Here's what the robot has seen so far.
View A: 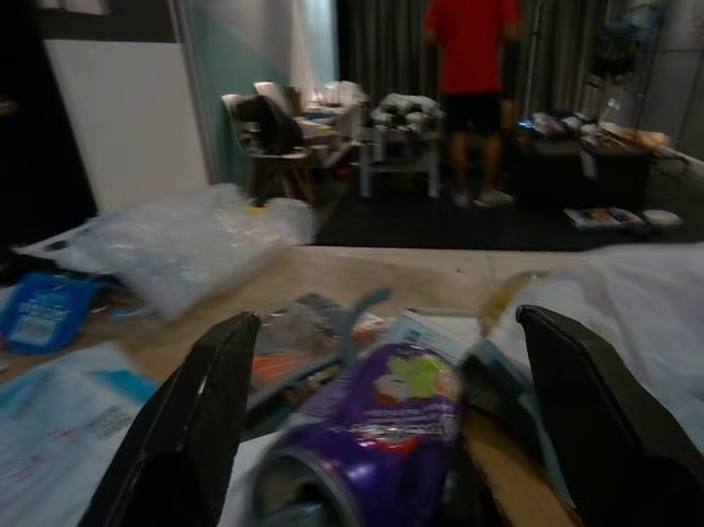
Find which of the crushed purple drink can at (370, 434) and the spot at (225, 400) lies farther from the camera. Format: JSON {"value": "crushed purple drink can at (370, 434)"}
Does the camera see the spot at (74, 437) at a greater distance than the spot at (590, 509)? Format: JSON {"value": true}
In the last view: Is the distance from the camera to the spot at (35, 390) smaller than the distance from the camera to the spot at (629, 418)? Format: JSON {"value": false}
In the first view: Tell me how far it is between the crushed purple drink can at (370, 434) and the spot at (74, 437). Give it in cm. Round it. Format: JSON {"value_cm": 16}
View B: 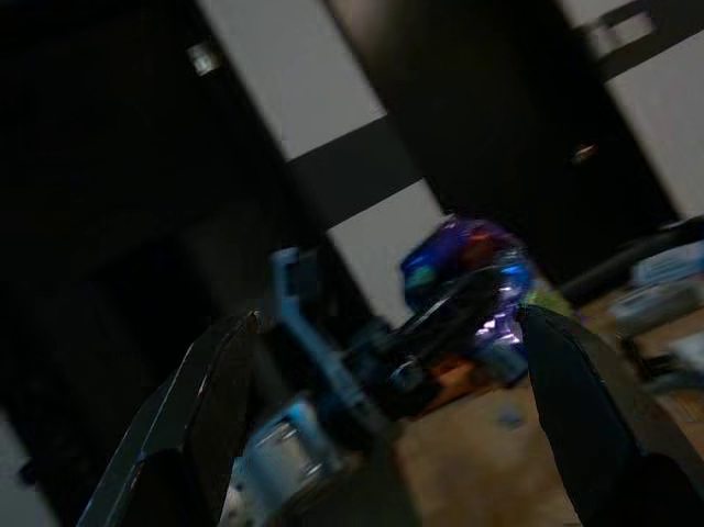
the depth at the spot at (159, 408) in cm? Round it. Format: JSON {"value_cm": 7}
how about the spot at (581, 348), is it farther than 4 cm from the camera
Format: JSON {"value": true}
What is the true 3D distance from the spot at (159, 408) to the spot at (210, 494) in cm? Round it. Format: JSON {"value_cm": 2}
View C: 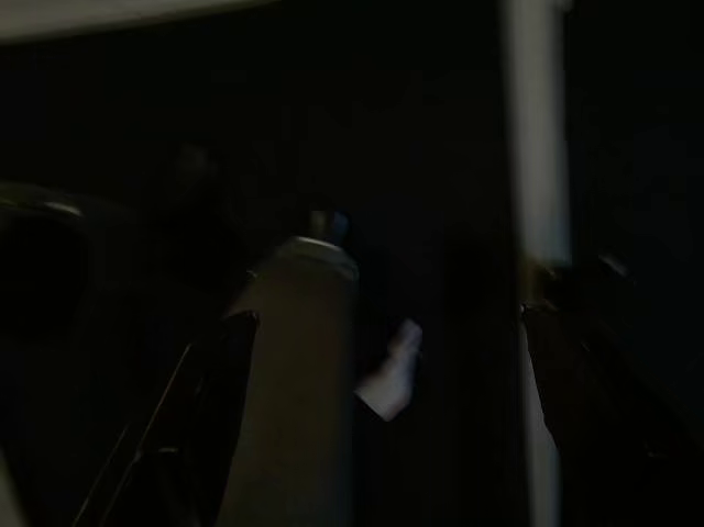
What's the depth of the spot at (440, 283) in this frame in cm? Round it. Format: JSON {"value_cm": 50}
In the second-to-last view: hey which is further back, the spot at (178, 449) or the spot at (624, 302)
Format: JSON {"value": "spot at (624, 302)"}
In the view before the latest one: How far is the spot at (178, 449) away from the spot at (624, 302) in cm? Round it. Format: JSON {"value_cm": 60}
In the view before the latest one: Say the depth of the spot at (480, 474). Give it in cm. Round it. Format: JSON {"value_cm": 43}
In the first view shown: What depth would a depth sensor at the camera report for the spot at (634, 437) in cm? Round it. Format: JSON {"value_cm": 7}
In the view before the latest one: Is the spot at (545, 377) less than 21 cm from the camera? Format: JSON {"value": true}
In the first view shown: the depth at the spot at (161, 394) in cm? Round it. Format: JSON {"value_cm": 8}
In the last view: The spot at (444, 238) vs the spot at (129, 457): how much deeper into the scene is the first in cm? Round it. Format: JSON {"value_cm": 43}
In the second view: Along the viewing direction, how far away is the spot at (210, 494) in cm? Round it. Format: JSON {"value_cm": 8}
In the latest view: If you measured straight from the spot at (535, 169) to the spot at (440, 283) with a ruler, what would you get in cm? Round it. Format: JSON {"value_cm": 16}
